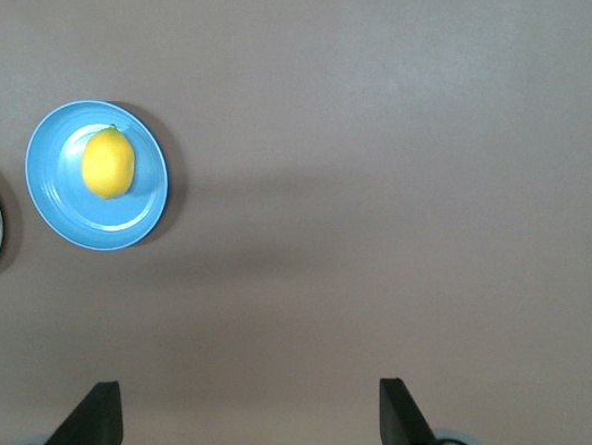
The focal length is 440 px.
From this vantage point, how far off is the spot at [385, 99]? Approximately 0.531 meters.
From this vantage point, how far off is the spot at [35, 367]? Approximately 0.679 meters.
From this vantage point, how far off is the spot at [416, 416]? Approximately 0.123 meters.
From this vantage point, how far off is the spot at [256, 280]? Approximately 0.604 meters.
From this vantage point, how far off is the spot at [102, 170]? Approximately 0.521 meters.
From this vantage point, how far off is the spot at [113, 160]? Approximately 0.522 meters.
